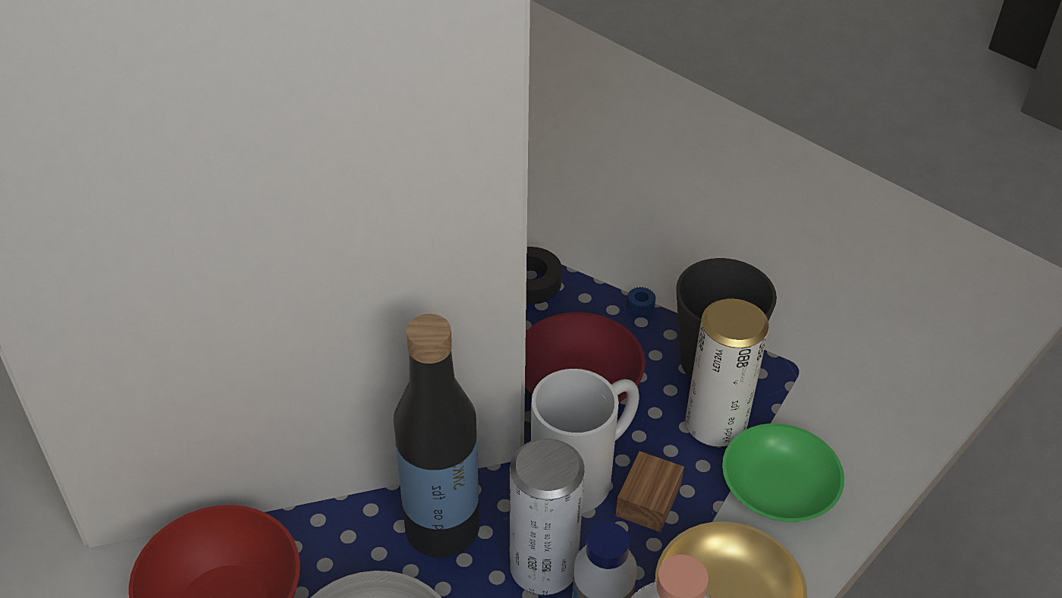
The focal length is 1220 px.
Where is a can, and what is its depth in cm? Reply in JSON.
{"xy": [545, 514], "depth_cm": 86.1}
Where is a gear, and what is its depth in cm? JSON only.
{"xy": [636, 300], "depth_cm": 114.9}
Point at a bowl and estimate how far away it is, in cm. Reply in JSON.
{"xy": [582, 349], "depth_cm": 111.4}
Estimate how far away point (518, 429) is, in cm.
100.3
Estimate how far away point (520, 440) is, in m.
1.014
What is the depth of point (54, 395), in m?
0.841
